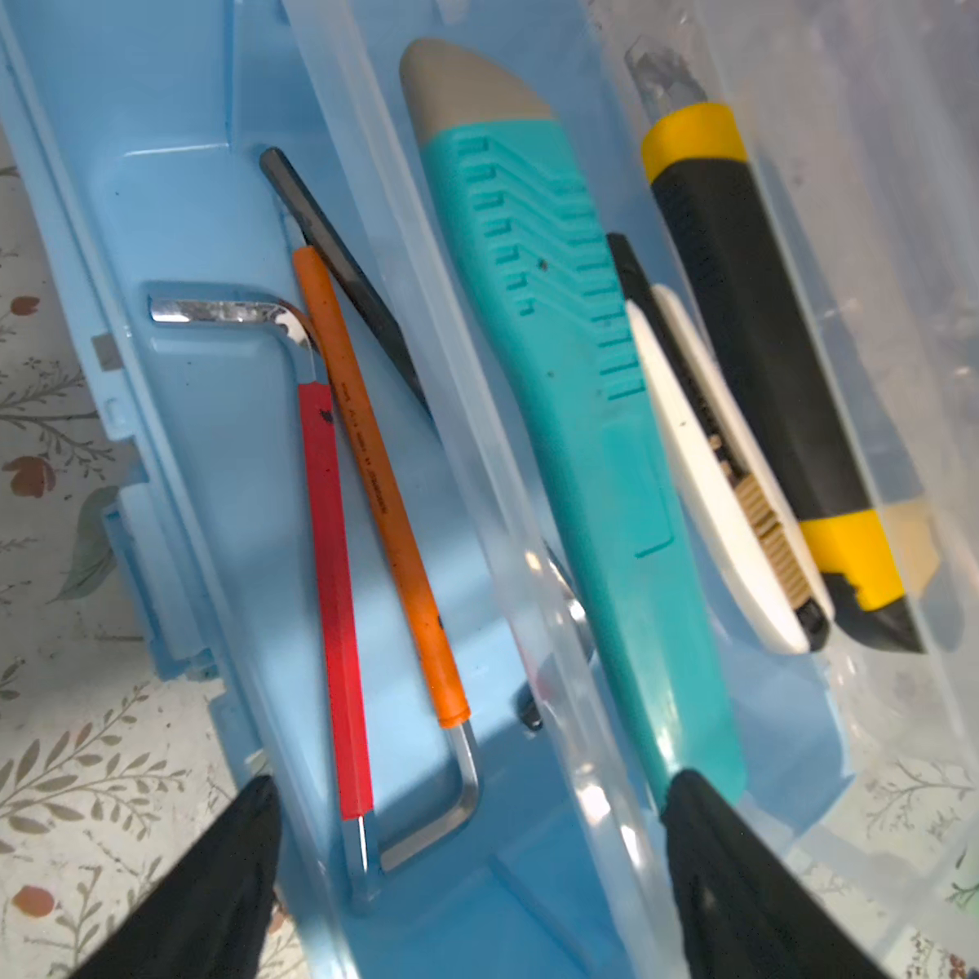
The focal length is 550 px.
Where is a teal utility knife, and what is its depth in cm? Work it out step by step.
Location: (517, 215)
Opposite edges: (532, 437), (648, 394)
Apparent span = √((648 − 532)² + (437 − 394)²) = 124 px
Actual span ≈ 2.6 cm
Distance from the camera = focal length × actual span ÷ apparent span = 550 × 2.6 ÷ 124 = 11.5 cm
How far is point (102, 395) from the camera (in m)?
0.10
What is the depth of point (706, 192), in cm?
13.0
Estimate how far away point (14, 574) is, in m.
0.15
